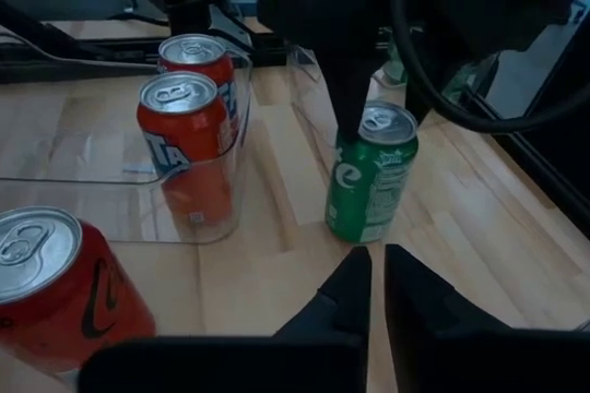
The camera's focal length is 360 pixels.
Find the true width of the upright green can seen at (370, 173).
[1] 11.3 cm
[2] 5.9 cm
2
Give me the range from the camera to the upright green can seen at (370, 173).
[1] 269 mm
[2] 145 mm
1
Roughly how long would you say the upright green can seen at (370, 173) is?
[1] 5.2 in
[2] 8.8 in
1
